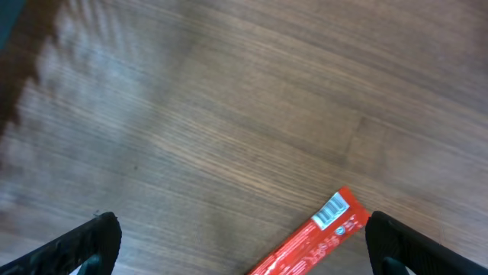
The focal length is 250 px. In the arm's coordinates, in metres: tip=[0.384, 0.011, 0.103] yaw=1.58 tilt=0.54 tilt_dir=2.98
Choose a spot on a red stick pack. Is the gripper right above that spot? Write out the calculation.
Red stick pack: at (343, 216)
Where the gripper would land: (229, 188)
Gap right in the picture ≈ 0.098 m
Gap up in the picture ≈ -0.023 m
Picture right, in the arm's axes = (cos(yaw), sin(yaw)) = (cos(1.58), sin(1.58)) = (-0.009, 1.000)
Picture up, in the arm's axes = (-sin(yaw), cos(yaw)) = (-1.000, -0.009)
Move = gap right × picture right + gap up × picture up = 0.098 × (-0.009, 1.000) + (-0.023) × (-1.000, -0.009) = (0.022, 0.098) m
Target = tip + move = (0.384, 0.011) + (0.022, 0.098) = (0.406, 0.109) m
Length of the move = √(0.022² + 0.098²) = 0.100 m
Lined up (within 0.02 m)? 0.100 ≥ 0.02, so no
